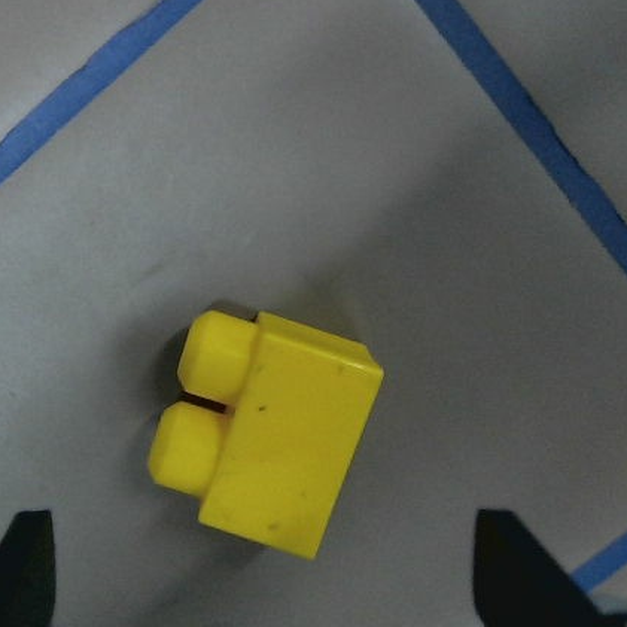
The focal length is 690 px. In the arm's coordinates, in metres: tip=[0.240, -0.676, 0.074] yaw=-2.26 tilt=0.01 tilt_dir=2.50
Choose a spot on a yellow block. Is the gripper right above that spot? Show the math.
Yellow block: at (265, 462)
Spot straight below the gripper: (258, 451)
Offset right in the image ≈ 0.002 m
Offset up in the image ≈ -0.004 m
Image right, in the arm's axes = (cos(yaw), sin(yaw)) = (cos(-2.26), sin(-2.26)) = (-0.636, -0.772)
Image up, in the arm's axes = (-sin(yaw), cos(yaw)) = (0.772, -0.636)
Move = offset right × image right + offset up × image up = 0.002 × (-0.636, -0.772) + (-0.004) × (0.772, -0.636) = (-0.004, 0.001) m
Goal = tip + move = (0.240, -0.676) + (-0.004, 0.001) = (0.236, -0.675) m
Distance to move = √((-0.004)² + 0.001²) = 0.004 m
Lined up (within 0.02 m)? 0.004 < 0.02, so yes
